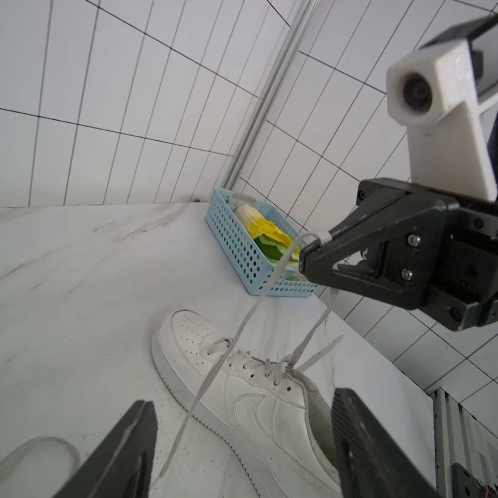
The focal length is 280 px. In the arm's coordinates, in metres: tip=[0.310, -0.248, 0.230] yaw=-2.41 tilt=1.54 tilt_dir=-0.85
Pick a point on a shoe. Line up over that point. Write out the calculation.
Shoe: at (262, 407)
Spot straight below the gripper: below the picture
Gap right in the picture: about 0.101 m
Gap up in the picture: about 0.110 m
Picture right, in the arm's axes = (cos(yaw), sin(yaw)) = (cos(-2.41), sin(-2.41)) = (-0.744, -0.668)
Picture up, in the arm's axes = (-sin(yaw), cos(yaw)) = (0.668, -0.744)
Move = gap right * picture right + gap up * picture up = 0.101 * (-0.744, -0.668) + 0.110 * (0.668, -0.744) = (-0.002, -0.149) m
Goal = tip + move = (0.310, -0.248) + (-0.002, -0.149) = (0.308, -0.397) m
Length of the move = sqrt((-0.002)^2 + (-0.149)^2) = 0.149 m
Lined up before moving (within 0.02 m)? 0.149 >= 0.02, so no
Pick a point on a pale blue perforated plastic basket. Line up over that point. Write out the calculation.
Pale blue perforated plastic basket: at (251, 265)
Spot straight below the gripper: below the picture
Gap right in the picture: about 0.124 m
Gap up in the picture: about 0.397 m
Picture right, in the arm's axes = (cos(yaw), sin(yaw)) = (cos(-2.41), sin(-2.41)) = (-0.744, -0.668)
Picture up, in the arm's axes = (-sin(yaw), cos(yaw)) = (0.668, -0.744)
Move = gap right * picture right + gap up * picture up = 0.124 * (-0.744, -0.668) + 0.397 * (0.668, -0.744) = (0.173, -0.378) m
Goal = tip + move = (0.310, -0.248) + (0.173, -0.378) = (0.483, -0.626) m
Length of the move = sqrt(0.173^2 + (-0.378)^2) = 0.416 m
Lined up before moving (within 0.02 m)? 0.416 >= 0.02, so no
